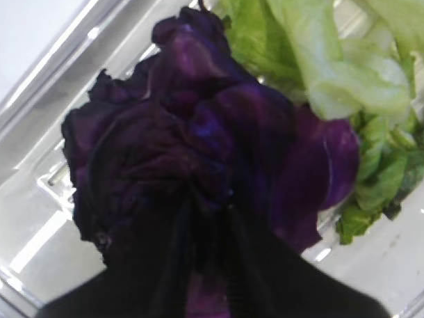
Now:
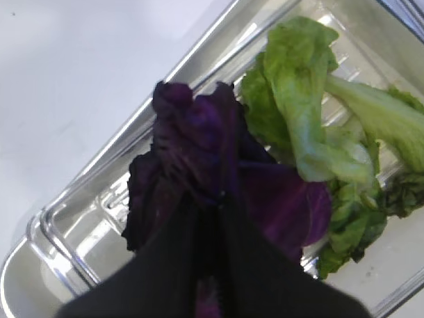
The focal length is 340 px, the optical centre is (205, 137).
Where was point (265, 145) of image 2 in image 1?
[257, 75]
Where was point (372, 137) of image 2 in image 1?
[406, 48]
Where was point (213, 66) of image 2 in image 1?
out of view
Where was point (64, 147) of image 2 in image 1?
out of view
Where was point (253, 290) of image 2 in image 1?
on the gripper
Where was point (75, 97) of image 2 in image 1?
out of view
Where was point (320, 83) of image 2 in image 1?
out of view
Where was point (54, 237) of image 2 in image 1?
out of view
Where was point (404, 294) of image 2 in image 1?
out of view
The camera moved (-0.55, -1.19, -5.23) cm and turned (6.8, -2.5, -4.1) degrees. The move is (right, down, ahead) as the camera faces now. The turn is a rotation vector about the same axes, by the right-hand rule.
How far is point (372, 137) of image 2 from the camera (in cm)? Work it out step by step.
Same point in image 1: (406, 48)
Lens distortion: small
With the camera's turn undone = (406, 48) rotated by (-6.8, 2.5, 4.1) degrees = (426, 103)
Parallax in x = 426 - 372 = 54 px
Pixels from centre = 426 - 205 = 221 px
Depth = (focal length * move right - pixels from centre * move ahead) / parallax = (340 * (-0.55) - 221 * (-5.23)) / 54 = (-187 - (-1155.83)) / 54 = 968.83 / 54 = 17.9 cm
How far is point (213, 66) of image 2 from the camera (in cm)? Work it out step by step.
Same point in image 1: out of view, so can't triangulate
Estimated depth: about 18.7 cm
